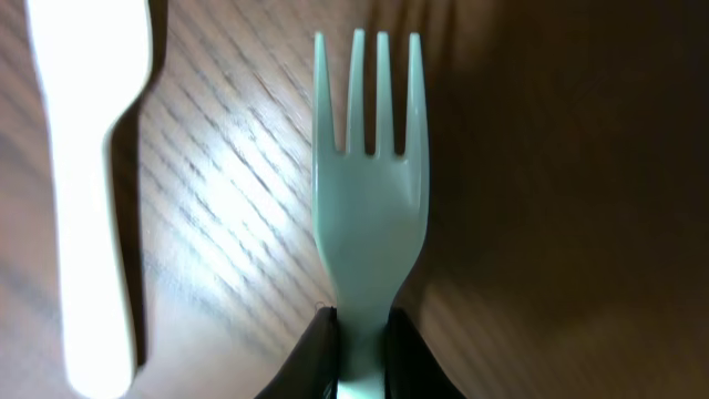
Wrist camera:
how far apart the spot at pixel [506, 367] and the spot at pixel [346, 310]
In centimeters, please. The straight-line distance between the spot at pixel [506, 367] and the spot at pixel [346, 310] is 7 cm.
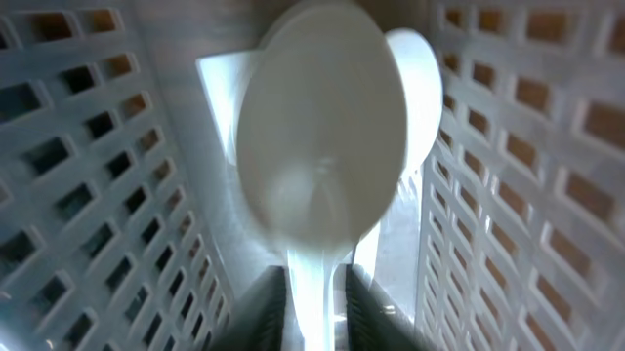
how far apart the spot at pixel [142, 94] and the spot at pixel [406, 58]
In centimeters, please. The straight-line distance between the spot at pixel [142, 94] and the spot at pixel [406, 58] is 9 cm.
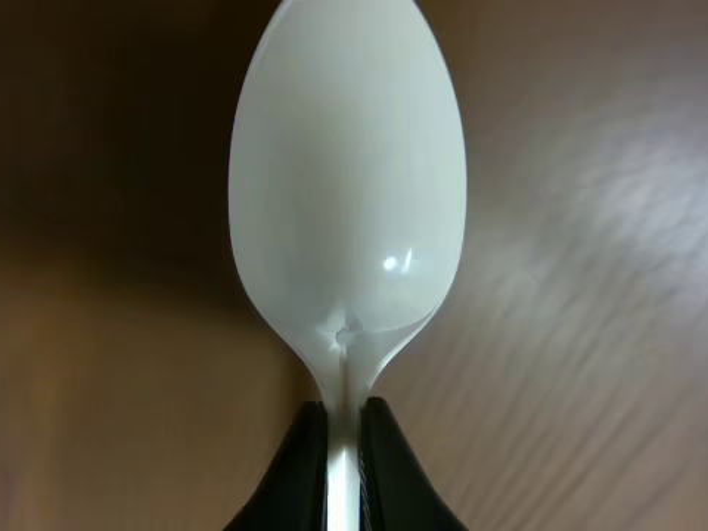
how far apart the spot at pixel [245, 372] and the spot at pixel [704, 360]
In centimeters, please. The straight-line distance between the spot at pixel [245, 372] and the spot at pixel [704, 360] is 11 cm.
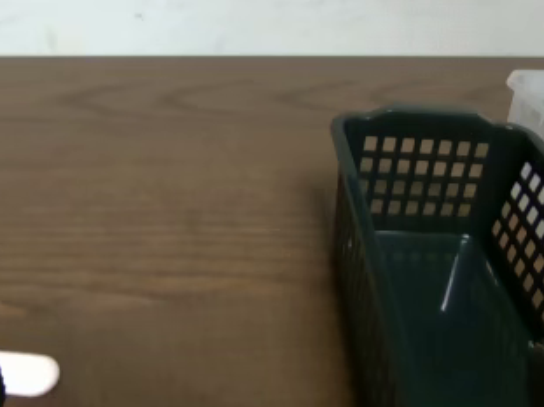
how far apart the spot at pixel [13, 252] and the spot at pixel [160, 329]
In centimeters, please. The straight-line distance between the spot at pixel [13, 252] and the spot at pixel [160, 329] is 11 cm.
